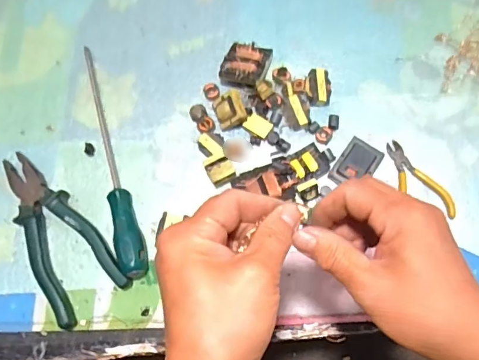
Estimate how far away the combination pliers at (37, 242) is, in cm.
47.8
